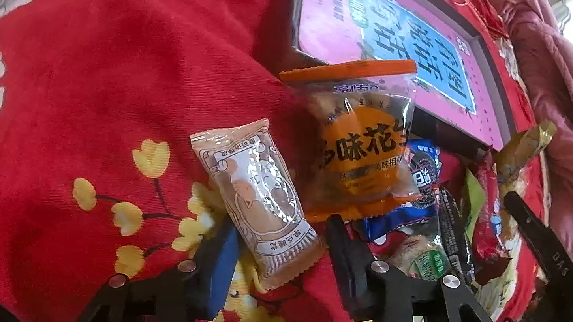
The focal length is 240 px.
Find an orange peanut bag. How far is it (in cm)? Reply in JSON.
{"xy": [365, 139], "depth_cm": 10.2}
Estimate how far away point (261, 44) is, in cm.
14.5
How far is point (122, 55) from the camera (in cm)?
10.1
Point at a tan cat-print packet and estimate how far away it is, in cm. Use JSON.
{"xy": [254, 199], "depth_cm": 9.8}
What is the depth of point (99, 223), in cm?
8.6
